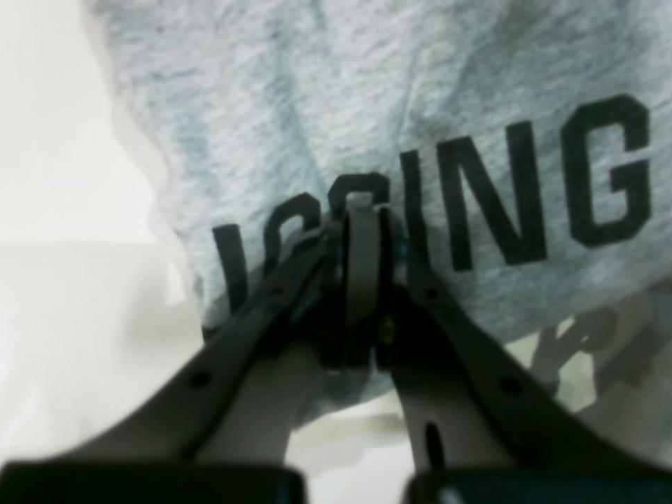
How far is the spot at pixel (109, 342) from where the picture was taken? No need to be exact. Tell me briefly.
117 millimetres from the camera.
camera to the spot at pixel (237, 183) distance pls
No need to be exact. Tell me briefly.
It's about 111 millimetres away.
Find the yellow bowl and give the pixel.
I don't see the yellow bowl anywhere in the frame.
